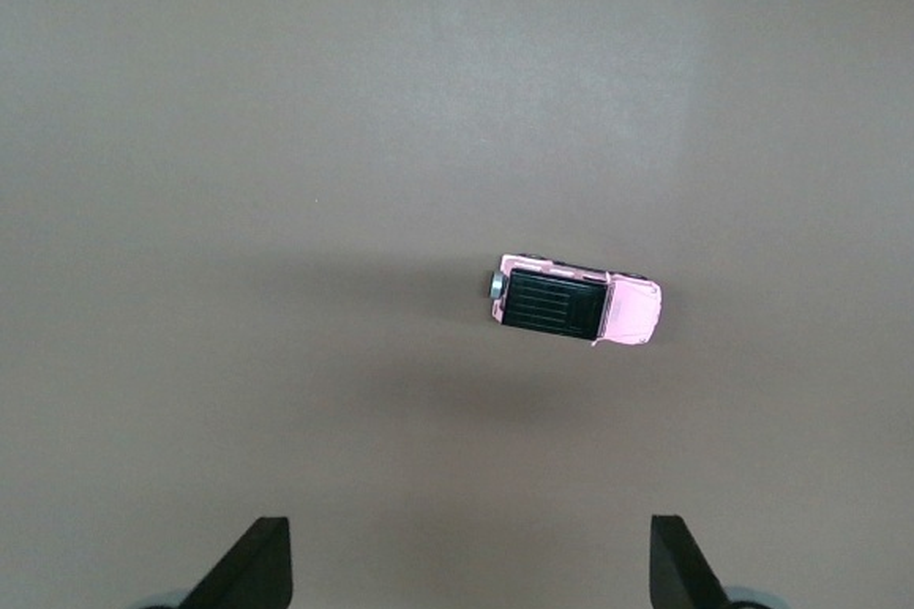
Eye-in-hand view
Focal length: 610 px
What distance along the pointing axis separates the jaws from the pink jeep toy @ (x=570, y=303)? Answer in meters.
0.274

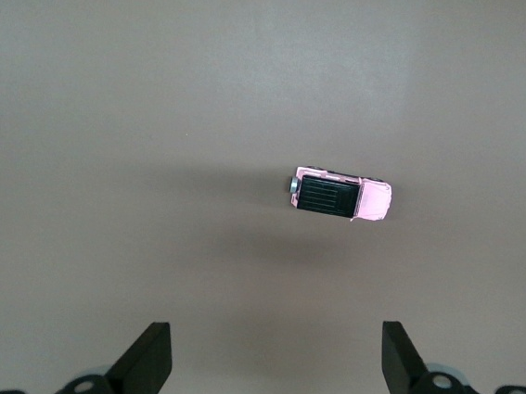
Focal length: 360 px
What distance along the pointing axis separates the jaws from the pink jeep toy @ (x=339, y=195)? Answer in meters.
0.269

